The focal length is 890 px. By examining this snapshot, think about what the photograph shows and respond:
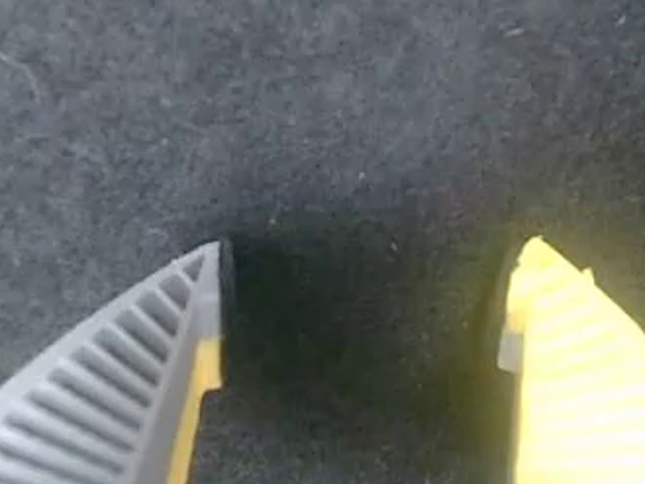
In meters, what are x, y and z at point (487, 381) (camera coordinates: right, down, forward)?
(0.024, 0.020, 0.135)

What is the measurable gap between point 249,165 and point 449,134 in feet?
0.089

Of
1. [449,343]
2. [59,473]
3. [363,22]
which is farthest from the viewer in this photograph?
[449,343]

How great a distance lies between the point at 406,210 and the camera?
0.398ft

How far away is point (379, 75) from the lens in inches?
4.51

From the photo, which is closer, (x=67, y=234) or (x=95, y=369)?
(x=95, y=369)

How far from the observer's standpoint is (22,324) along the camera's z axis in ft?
0.424

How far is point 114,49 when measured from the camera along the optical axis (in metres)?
0.112

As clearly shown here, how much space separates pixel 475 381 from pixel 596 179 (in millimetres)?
36

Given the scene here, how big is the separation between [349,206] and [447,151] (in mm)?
15

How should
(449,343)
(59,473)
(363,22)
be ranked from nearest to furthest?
(59,473)
(363,22)
(449,343)

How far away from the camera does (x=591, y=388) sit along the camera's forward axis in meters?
0.098

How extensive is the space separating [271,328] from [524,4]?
57 millimetres

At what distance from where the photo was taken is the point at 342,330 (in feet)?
0.430

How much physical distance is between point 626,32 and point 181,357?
0.225 feet

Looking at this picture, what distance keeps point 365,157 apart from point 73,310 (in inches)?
1.85

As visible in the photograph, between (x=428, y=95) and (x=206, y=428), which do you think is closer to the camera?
(x=428, y=95)

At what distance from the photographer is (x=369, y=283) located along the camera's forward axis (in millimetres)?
128

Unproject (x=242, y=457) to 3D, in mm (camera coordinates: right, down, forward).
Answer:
(-12, 33, 140)

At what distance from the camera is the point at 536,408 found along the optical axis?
0.313ft

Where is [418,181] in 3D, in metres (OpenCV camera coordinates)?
(0.013, -0.008, 0.120)

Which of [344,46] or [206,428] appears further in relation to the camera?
[206,428]

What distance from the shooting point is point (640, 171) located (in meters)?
0.121
